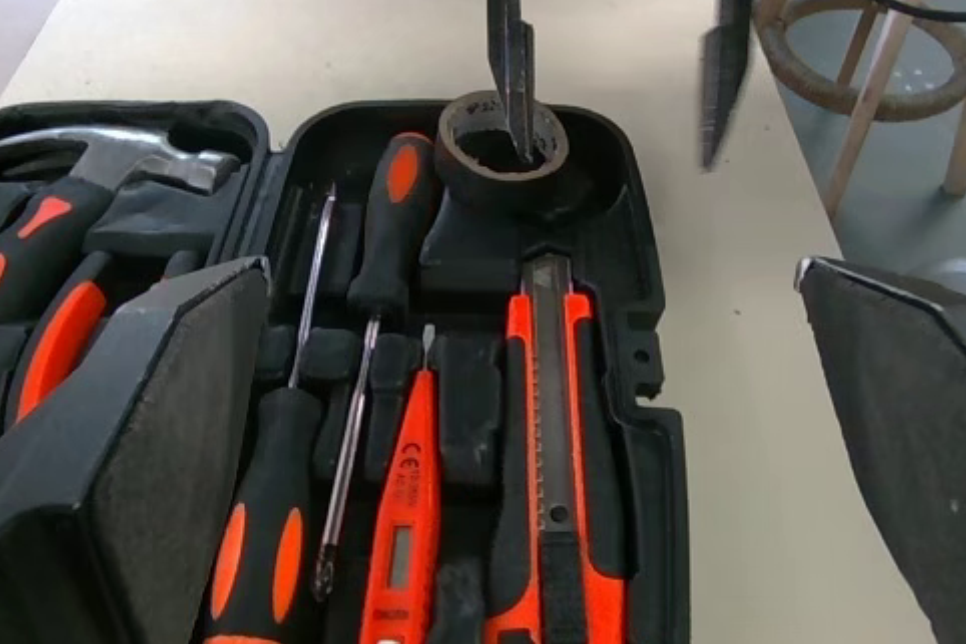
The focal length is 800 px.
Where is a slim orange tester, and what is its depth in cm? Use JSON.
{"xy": [403, 532], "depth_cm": 21.5}
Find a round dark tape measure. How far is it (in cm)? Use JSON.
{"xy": [504, 153], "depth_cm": 30.6}
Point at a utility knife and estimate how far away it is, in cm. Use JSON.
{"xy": [558, 464], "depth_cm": 22.6}
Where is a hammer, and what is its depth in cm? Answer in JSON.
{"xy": [105, 157], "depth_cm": 31.9}
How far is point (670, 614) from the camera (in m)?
0.20
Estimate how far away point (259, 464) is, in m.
0.23
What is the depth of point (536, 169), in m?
0.29
